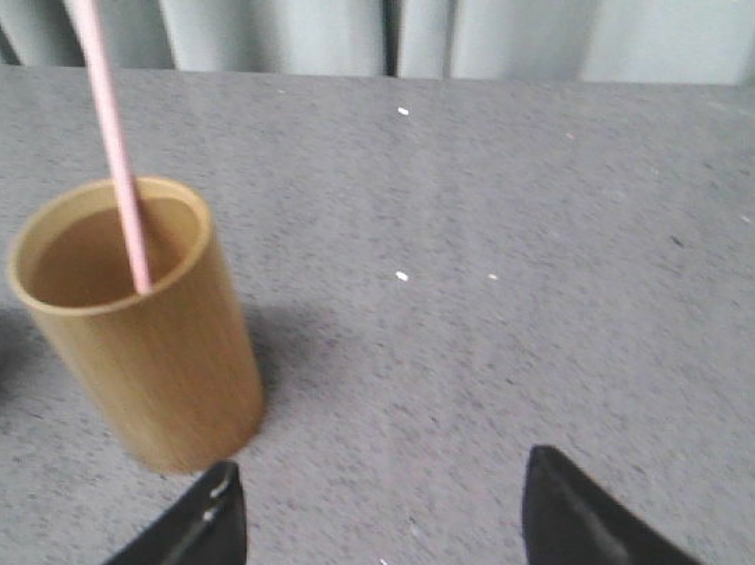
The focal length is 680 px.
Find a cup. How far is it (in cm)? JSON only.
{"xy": [165, 362], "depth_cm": 28.2}
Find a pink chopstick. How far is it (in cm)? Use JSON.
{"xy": [114, 138], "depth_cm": 29.0}
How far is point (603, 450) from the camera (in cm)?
35.2
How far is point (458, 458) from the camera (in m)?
0.352
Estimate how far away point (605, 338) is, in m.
0.398
